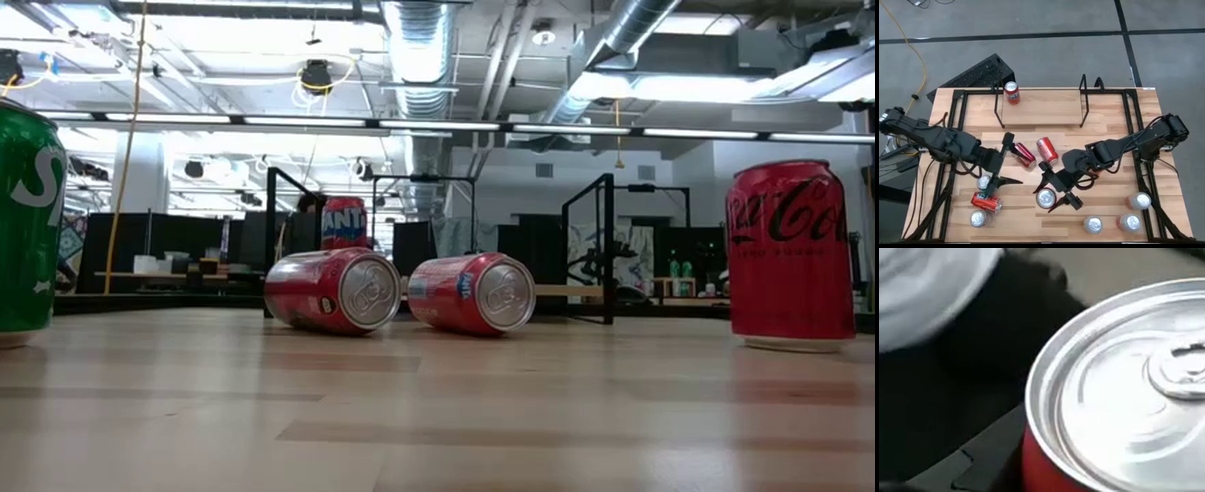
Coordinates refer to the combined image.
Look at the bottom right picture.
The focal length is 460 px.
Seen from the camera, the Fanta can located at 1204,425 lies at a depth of 0.065 m.
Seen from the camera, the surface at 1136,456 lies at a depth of 0.065 m.
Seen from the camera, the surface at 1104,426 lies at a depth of 0.072 m.
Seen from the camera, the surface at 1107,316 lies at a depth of 0.091 m.
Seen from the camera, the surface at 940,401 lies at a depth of 0.682 m.
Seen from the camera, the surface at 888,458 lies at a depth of 0.624 m.
